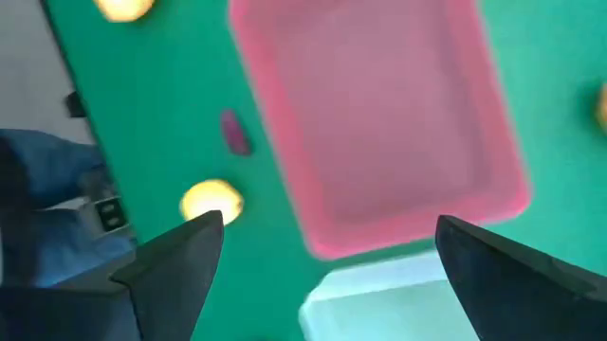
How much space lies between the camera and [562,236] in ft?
0.963

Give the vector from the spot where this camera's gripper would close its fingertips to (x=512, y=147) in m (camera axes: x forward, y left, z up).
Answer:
(0.127, -0.151, 0.038)

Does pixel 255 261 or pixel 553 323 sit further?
pixel 255 261

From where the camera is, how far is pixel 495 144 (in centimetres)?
26.5

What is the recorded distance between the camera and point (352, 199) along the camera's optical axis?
0.337m

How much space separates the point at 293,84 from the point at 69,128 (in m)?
1.655

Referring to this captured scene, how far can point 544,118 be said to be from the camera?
11.07 inches

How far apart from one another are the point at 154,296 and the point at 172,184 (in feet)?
1.161

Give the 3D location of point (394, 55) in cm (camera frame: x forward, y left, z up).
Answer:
(30.3, -8.8, 11.6)

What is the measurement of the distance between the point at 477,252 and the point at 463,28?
236 mm

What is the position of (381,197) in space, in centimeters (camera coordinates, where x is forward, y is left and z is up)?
(32.9, -8.2, -2.7)

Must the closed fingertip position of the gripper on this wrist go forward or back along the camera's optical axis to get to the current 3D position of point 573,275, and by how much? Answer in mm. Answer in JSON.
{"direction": "back", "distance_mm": 44}

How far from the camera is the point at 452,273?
0.315ft

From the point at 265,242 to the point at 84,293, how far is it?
0.334 m

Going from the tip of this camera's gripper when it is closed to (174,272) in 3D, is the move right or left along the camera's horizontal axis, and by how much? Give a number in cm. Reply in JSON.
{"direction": "left", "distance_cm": 4.2}

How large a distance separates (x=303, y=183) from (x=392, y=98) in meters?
0.124

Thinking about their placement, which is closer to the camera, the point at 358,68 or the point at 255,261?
the point at 358,68

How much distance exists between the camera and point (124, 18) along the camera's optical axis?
34.1 cm

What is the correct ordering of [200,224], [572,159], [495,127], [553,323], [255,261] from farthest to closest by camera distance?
1. [255,261]
2. [572,159]
3. [495,127]
4. [200,224]
5. [553,323]

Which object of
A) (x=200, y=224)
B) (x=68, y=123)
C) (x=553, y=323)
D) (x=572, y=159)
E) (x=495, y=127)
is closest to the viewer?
(x=553, y=323)

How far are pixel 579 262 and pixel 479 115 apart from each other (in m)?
0.176

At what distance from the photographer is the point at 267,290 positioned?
0.384 meters

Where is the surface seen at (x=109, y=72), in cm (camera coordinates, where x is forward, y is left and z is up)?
(38.6, 24.8, 12.7)

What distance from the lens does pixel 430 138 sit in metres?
0.308

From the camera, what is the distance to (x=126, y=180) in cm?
40.8

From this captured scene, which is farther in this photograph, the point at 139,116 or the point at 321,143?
the point at 139,116

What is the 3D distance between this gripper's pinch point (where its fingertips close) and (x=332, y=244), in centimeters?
19.8
